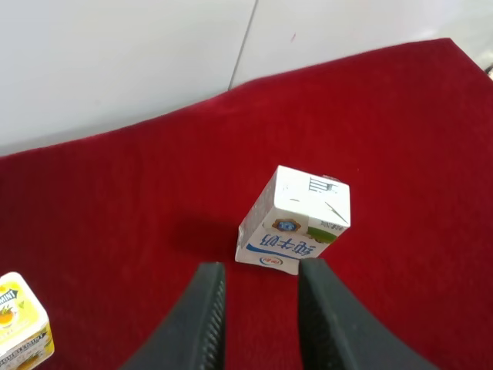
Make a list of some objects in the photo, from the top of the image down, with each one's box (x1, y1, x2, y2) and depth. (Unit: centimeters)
white milk carton: [235, 166, 350, 274], 35.9 cm
yellow drink carton: [0, 272, 54, 370], 29.2 cm

